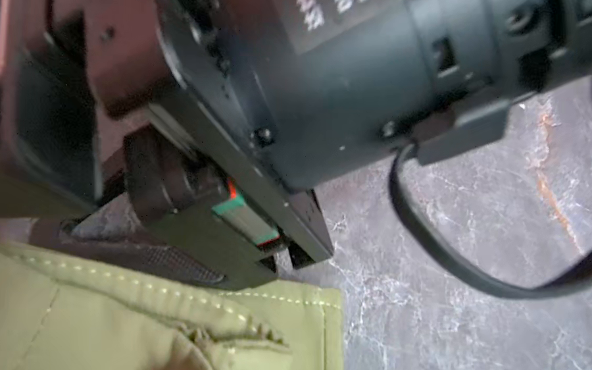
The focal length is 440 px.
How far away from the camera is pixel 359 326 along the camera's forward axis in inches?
7.05

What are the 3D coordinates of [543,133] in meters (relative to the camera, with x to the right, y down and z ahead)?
(0.131, -0.028, 0.271)

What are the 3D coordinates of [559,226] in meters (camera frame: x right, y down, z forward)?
(0.120, 0.017, 0.237)

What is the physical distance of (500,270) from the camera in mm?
213

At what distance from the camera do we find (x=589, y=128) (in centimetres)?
28.5

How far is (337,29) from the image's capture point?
7.6cm

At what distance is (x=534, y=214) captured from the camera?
237 mm

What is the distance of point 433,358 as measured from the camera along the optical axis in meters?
0.182

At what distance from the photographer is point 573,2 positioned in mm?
73

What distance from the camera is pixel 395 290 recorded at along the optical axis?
19.2cm

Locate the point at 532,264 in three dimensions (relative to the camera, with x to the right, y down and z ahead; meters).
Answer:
(0.100, 0.031, 0.220)

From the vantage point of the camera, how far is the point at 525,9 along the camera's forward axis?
7.5 centimetres
